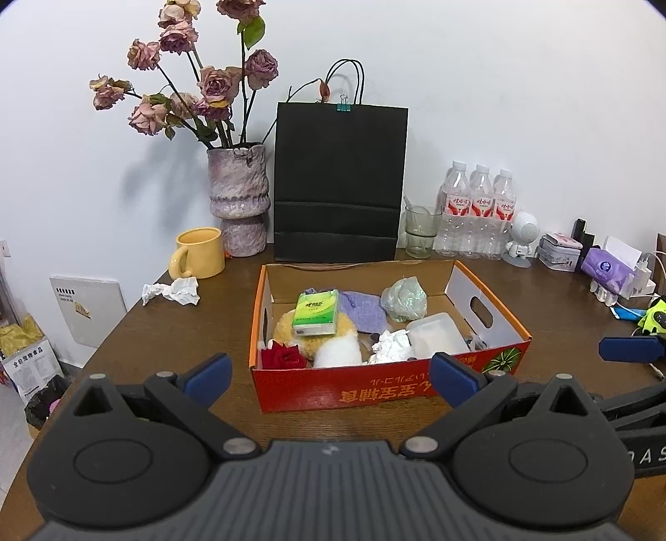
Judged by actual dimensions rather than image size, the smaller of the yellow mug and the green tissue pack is the green tissue pack.
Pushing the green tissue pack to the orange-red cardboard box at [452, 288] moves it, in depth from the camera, farther
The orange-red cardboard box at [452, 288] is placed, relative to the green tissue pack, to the right in this shot.
